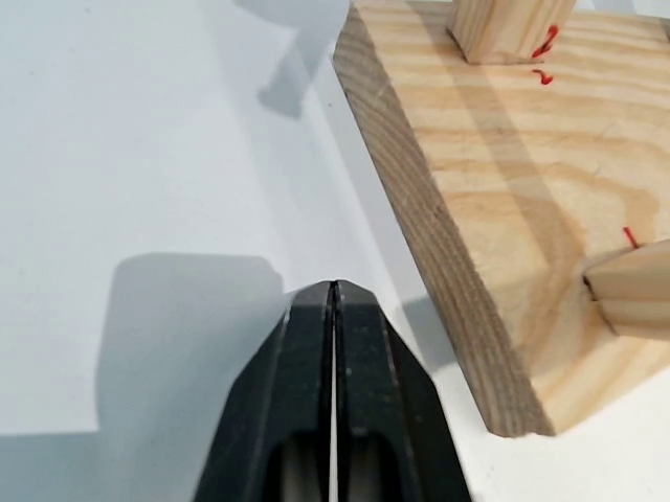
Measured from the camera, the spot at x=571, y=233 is 10.0 cm away.
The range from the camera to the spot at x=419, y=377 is 6.4 cm.
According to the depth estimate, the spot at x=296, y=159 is 11.9 cm from the camera.
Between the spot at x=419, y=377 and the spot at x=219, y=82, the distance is 12.7 cm.
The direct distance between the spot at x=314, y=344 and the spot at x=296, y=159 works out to 7.7 cm.
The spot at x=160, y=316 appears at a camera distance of 9.0 cm.
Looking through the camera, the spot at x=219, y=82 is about 12.3 cm away.
